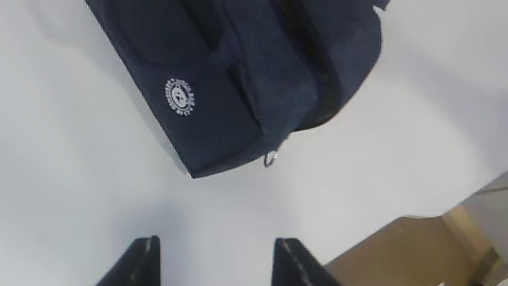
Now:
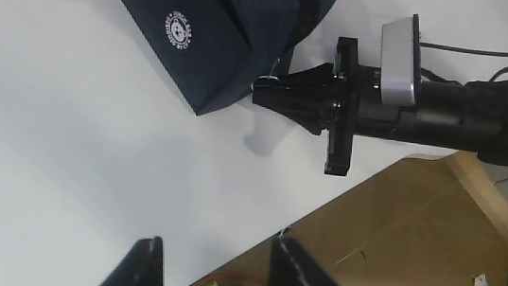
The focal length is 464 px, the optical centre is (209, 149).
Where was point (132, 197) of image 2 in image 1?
hidden
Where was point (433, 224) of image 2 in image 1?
hidden
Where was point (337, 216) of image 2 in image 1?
hidden
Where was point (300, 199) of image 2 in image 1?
hidden
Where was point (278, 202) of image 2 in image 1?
hidden
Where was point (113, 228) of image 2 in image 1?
out of view
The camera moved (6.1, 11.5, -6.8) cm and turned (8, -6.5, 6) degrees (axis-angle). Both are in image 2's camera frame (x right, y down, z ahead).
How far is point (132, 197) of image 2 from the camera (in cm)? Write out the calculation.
In image 1: hidden, so can't triangulate
Estimated depth ≈ 45.3 cm
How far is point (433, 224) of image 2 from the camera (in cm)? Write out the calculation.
In image 1: hidden, so can't triangulate
Estimated depth ≈ 135.5 cm
